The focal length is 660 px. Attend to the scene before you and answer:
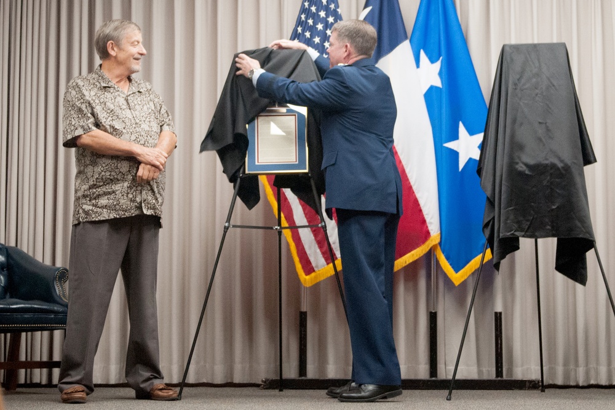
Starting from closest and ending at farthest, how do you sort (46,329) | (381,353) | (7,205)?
(381,353), (46,329), (7,205)

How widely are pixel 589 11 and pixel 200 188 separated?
2.42 meters

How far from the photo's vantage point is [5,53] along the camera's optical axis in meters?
3.98

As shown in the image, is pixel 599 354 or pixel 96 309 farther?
pixel 599 354

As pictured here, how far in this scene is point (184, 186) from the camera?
3871mm

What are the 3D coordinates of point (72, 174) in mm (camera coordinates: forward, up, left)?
(3928, 179, 1397)

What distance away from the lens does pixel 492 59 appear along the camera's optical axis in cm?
372

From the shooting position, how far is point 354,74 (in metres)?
2.80

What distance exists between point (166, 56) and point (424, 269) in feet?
6.48

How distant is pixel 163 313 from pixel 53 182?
1.03 metres

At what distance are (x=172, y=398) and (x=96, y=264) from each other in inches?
25.7

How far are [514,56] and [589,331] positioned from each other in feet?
5.12

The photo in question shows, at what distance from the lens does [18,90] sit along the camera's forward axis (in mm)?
3979

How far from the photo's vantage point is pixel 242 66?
302 centimetres

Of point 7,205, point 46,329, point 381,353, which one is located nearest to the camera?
point 381,353

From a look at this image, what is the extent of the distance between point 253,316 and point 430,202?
1.18 meters

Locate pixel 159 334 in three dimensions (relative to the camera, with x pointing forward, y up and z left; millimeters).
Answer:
(3779, -742, 845)

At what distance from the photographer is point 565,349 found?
140 inches

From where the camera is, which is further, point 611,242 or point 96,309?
point 611,242

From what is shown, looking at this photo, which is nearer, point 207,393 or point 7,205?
point 207,393

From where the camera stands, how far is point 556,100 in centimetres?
300

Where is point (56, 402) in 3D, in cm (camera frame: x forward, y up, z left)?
(279, -83, 106)

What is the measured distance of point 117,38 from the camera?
9.62 feet
